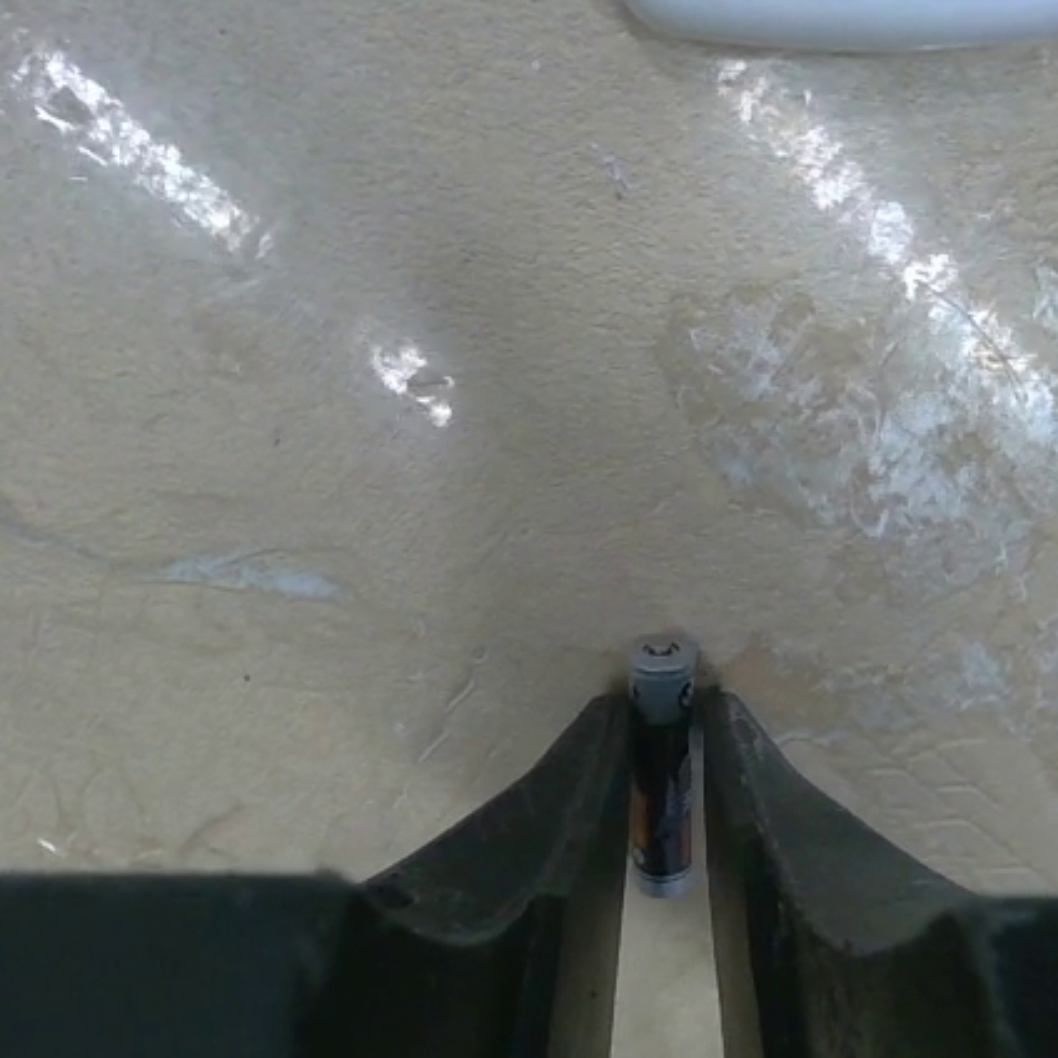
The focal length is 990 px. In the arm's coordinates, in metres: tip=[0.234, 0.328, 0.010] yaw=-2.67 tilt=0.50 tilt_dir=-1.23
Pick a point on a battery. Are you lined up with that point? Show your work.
Battery: at (662, 664)
Where the gripper would land: (659, 712)
Offset right in the image: about 0.000 m
Offset up in the image: about 0.009 m
Image right, in the arm's axes = (cos(yaw), sin(yaw)) = (cos(-2.67), sin(-2.67)) = (-0.891, -0.454)
Image up, in the arm's axes = (-sin(yaw), cos(yaw)) = (0.454, -0.891)
Move = offset right * image right + offset up * image up = 0.000 * (-0.891, -0.454) + 0.009 * (0.454, -0.891) = (0.004, -0.008) m
Goal = tip + move = (0.234, 0.328) + (0.004, -0.008) = (0.238, 0.320) m
Length of the move = sqrt(0.004^2 + (-0.008)^2) = 0.009 m
Lined up (within 0.02 m)? 0.009 < 0.02, so yes
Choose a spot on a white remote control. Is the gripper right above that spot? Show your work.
White remote control: at (784, 18)
Where the gripper would land: (659, 712)
Offset right in the image: about 0.011 m
Offset up in the image: about 0.090 m
Image right, in the arm's axes = (cos(yaw), sin(yaw)) = (cos(-2.67), sin(-2.67)) = (-0.891, -0.454)
Image up, in the arm's axes = (-sin(yaw), cos(yaw)) = (0.454, -0.891)
Move = offset right * image right + offset up * image up = 0.011 * (-0.891, -0.454) + 0.090 * (0.454, -0.891) = (0.031, -0.085) m
Goal = tip + move = (0.234, 0.328) + (0.031, -0.085) = (0.265, 0.243) m
Length of the move = sqrt(0.031^2 + (-0.085)^2) = 0.090 m
Lined up (within 0.02 m)? 0.090 >= 0.02, so no
